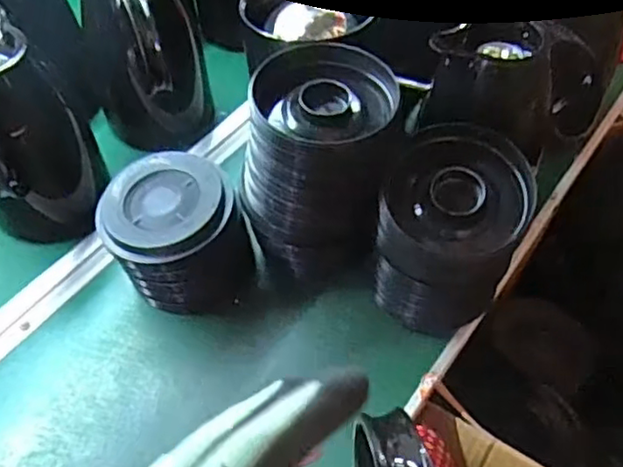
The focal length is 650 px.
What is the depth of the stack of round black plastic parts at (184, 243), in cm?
61.6
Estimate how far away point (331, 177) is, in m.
0.535
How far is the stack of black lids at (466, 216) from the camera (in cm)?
57.4
